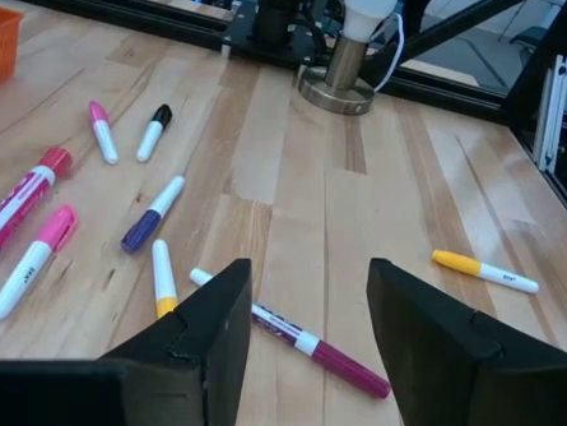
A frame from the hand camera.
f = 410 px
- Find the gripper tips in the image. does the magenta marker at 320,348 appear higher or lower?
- Lower
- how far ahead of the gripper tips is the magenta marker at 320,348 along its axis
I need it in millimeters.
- ~99 mm
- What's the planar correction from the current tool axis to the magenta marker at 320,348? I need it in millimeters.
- Right 15 mm; down 102 mm
